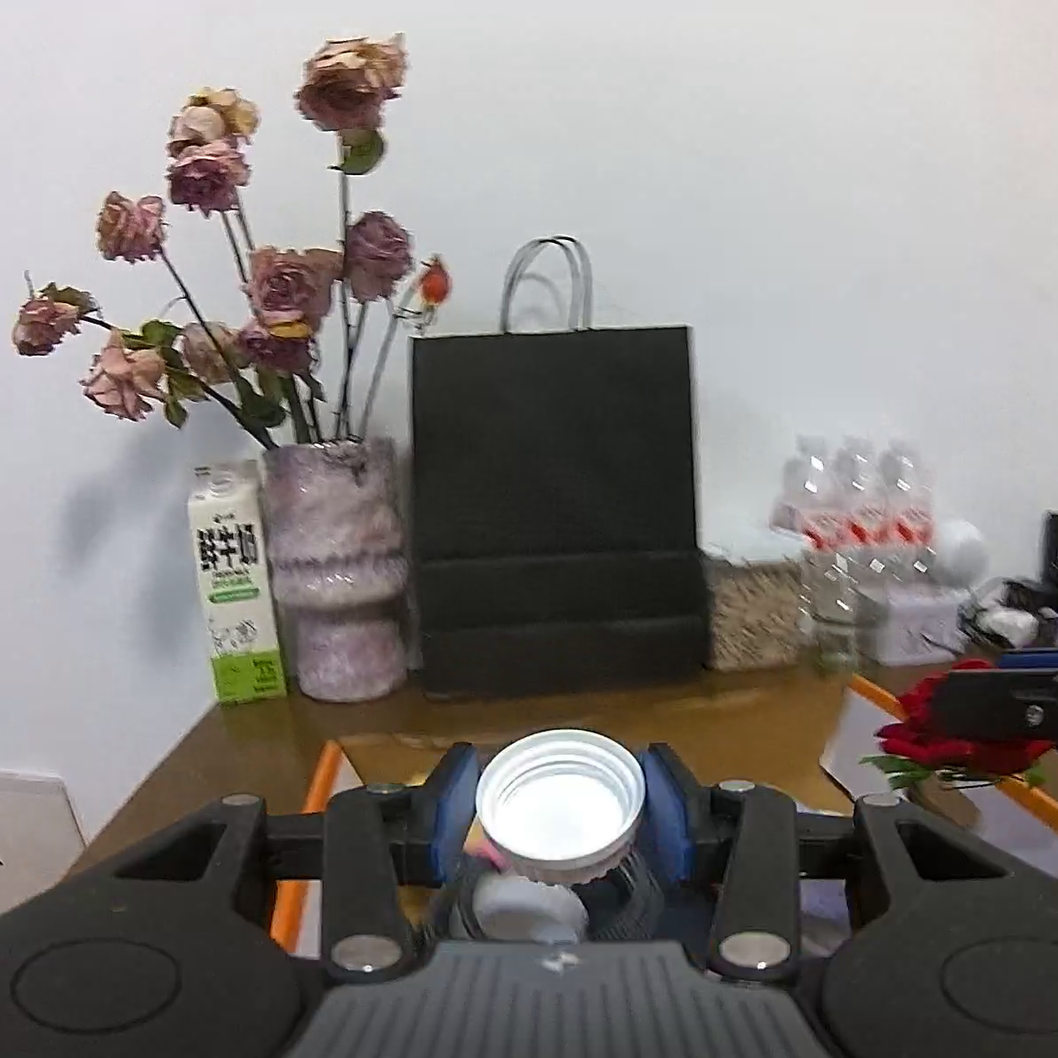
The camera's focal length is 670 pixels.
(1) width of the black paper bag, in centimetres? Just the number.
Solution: 25.7
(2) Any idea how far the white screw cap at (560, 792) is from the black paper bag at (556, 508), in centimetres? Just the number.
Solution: 45.9
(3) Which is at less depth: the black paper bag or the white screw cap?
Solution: white screw cap
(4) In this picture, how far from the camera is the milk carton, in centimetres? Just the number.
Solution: 58.7
